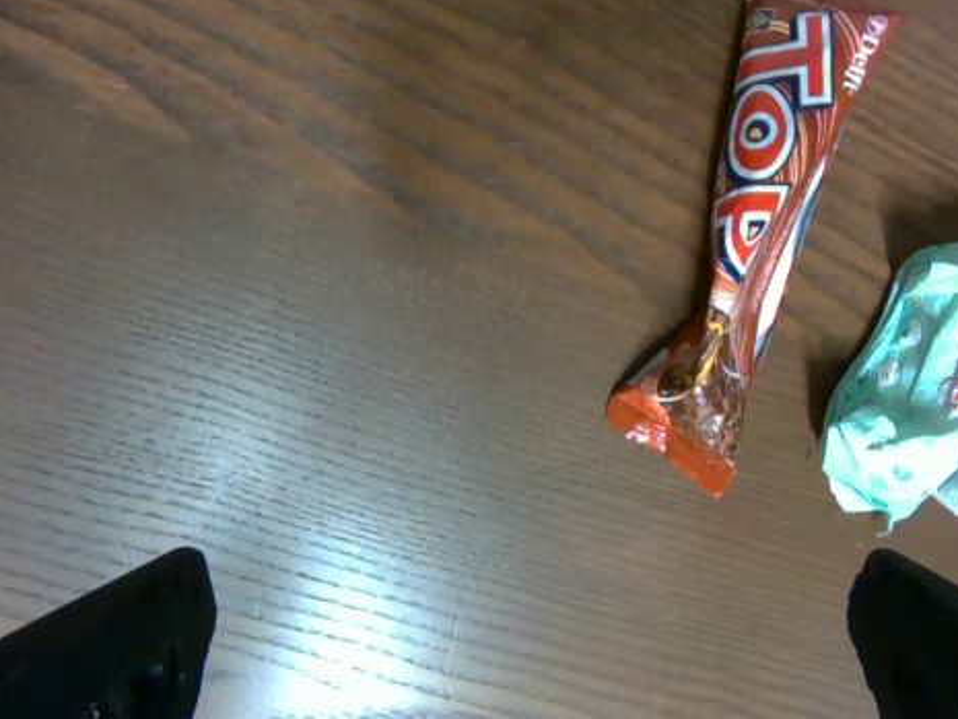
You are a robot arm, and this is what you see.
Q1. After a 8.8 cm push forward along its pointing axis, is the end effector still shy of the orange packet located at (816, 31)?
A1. yes

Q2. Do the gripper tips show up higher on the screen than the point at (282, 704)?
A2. Yes.

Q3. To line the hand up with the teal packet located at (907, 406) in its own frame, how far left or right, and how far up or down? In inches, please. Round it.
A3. To center the teal packet located at (907, 406) on the tool axis, the gripper moves 5 in to the right and 2 in down.

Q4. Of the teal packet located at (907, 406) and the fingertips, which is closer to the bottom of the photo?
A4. The fingertips are closer to the bottom edge than the teal packet located at (907, 406).

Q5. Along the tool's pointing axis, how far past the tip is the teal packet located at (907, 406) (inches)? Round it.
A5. The teal packet located at (907, 406) is 5 in ahead.

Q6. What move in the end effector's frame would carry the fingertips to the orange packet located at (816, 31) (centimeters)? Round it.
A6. The TCP reaches the orange packet located at (816, 31) after a tool-frame translation of 9 cm to the right, 7 cm up and 17 cm forward.

